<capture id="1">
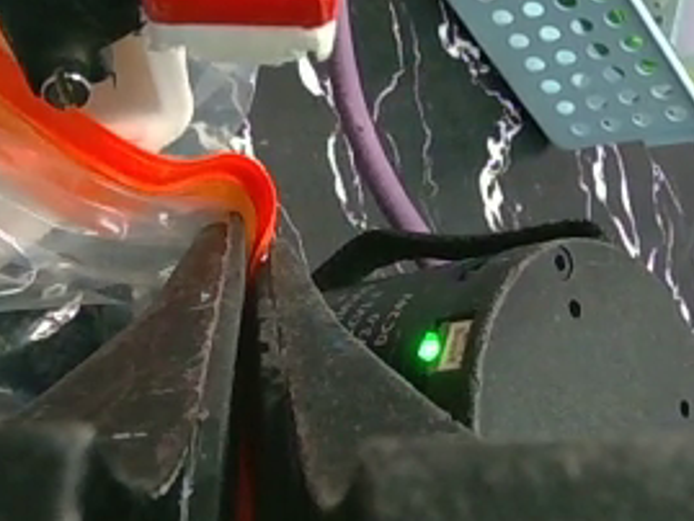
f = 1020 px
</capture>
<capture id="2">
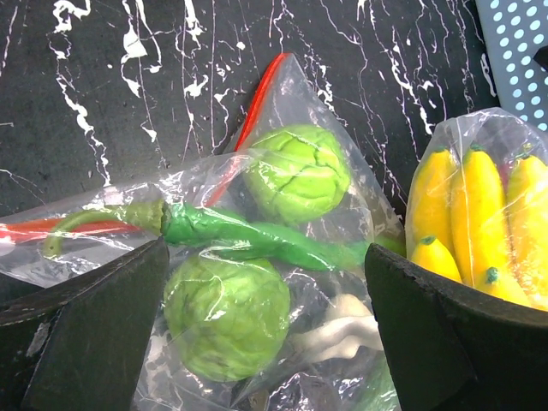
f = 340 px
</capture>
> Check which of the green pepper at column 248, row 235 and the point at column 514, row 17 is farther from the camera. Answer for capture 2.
point at column 514, row 17
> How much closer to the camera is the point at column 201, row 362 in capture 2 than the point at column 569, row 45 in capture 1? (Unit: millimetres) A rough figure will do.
270
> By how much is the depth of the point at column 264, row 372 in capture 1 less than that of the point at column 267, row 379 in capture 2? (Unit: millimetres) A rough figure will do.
82
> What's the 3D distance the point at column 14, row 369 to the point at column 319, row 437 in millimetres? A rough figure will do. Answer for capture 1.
89
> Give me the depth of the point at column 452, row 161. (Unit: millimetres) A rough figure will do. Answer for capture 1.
444
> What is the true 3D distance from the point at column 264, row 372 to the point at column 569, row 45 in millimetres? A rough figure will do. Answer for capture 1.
376
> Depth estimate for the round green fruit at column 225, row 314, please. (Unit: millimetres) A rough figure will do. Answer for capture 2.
165
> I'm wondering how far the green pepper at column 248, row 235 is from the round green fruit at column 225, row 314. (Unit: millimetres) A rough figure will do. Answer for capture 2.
41
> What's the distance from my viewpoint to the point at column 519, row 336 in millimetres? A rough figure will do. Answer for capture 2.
57
